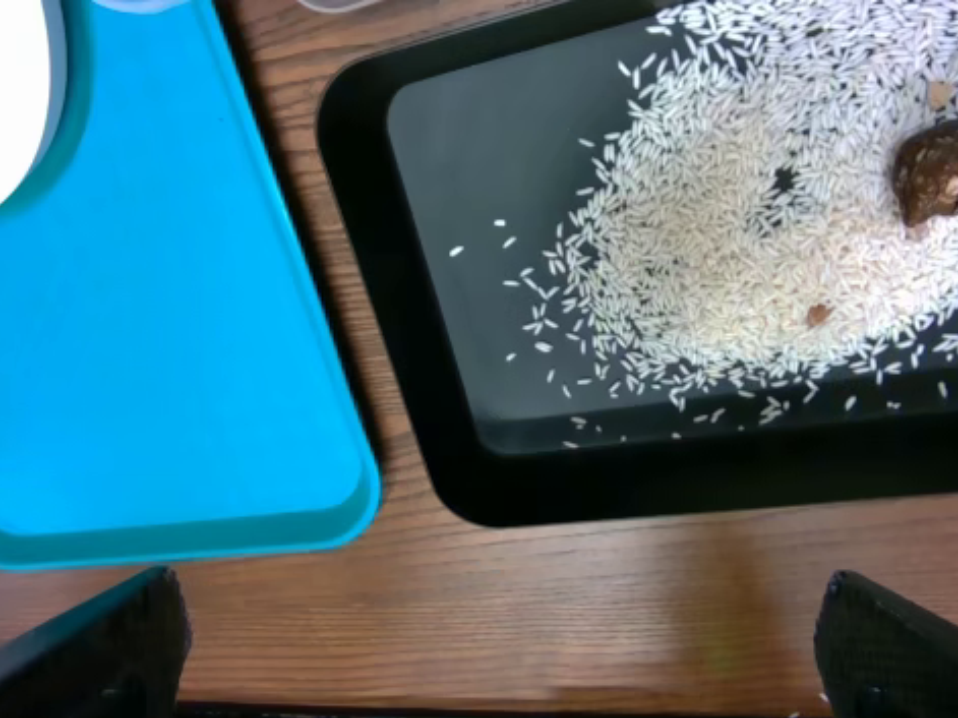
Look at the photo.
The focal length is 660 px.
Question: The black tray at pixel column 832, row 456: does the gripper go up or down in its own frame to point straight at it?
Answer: down

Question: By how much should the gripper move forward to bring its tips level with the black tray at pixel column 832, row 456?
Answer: about 15.4 cm

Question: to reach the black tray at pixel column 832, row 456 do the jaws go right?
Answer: yes

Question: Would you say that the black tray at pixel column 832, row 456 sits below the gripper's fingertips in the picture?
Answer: no

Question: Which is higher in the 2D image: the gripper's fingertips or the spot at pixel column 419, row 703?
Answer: the gripper's fingertips

